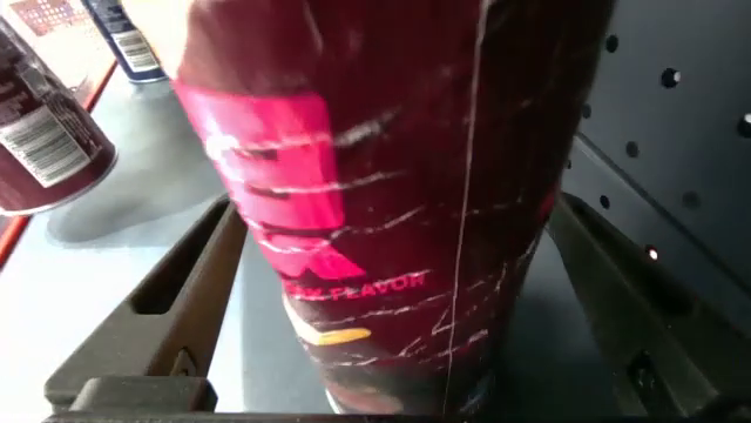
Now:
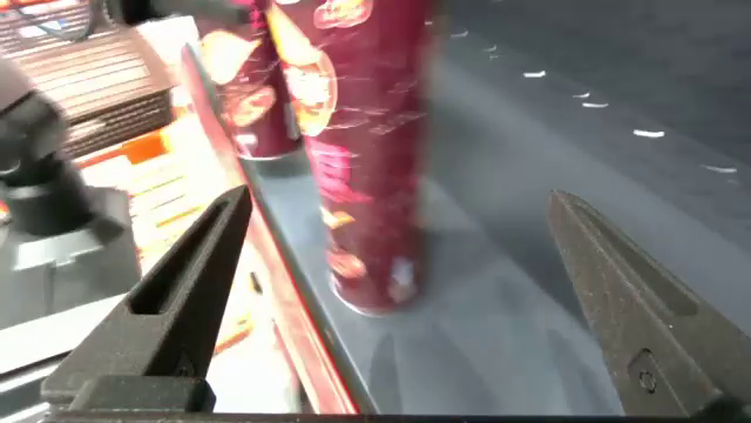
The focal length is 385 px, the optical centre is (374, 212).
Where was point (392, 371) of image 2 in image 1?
out of view
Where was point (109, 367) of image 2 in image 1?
on the gripper
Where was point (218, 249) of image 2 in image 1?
on the gripper
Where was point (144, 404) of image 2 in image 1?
on the gripper
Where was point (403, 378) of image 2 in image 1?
out of view
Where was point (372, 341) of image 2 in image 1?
out of view
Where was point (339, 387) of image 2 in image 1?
out of view
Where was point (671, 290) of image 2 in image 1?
on the gripper
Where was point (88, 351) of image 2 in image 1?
on the gripper
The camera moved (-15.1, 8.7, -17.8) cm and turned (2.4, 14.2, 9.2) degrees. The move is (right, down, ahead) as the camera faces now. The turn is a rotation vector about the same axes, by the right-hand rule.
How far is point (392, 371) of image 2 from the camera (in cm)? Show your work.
Same point in image 1: out of view, so can't triangulate
Estimated depth ≈ 22.5 cm
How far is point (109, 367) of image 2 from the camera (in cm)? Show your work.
Same point in image 1: it moves with the camera, so can't triangulate
Estimated depth ≈ 6.5 cm
